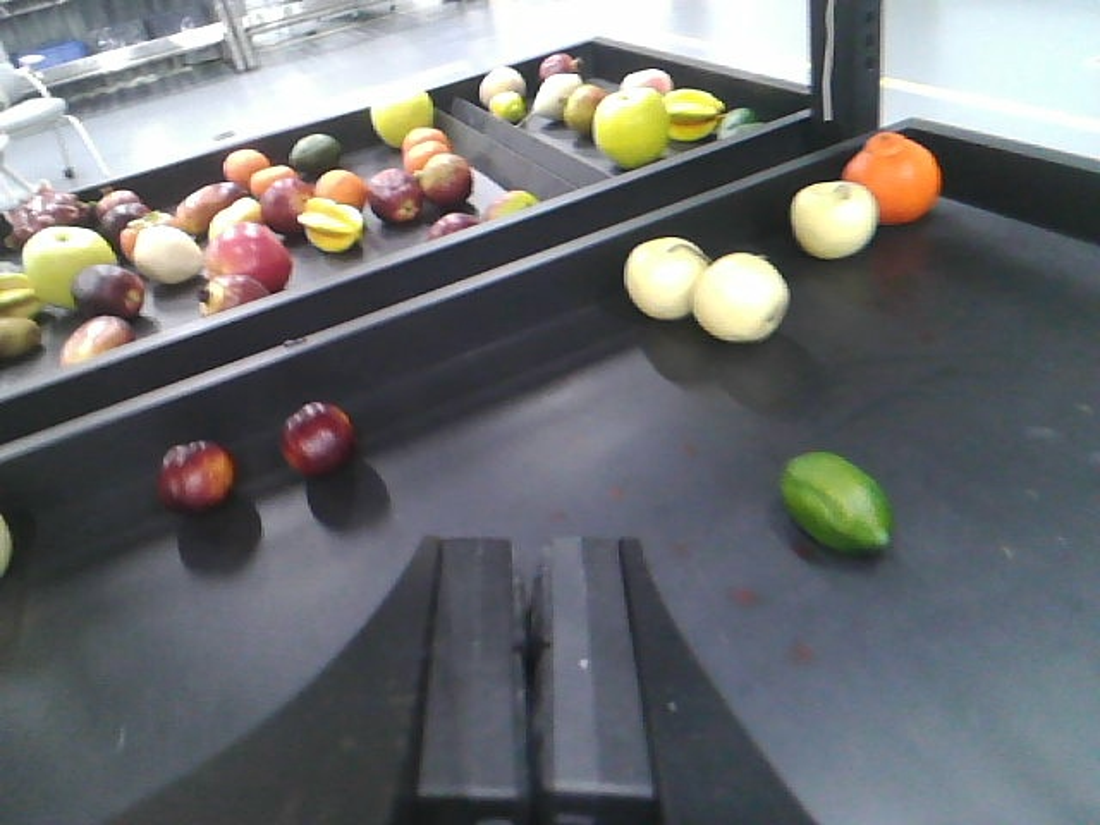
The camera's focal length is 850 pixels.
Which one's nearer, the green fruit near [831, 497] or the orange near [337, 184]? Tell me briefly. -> The green fruit is the nearer one.
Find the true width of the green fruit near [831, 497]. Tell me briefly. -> It's about 5.5 cm across.
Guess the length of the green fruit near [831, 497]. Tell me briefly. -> 7.9 cm or so.
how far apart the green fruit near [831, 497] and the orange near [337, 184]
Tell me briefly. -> Approximately 89.5 cm.
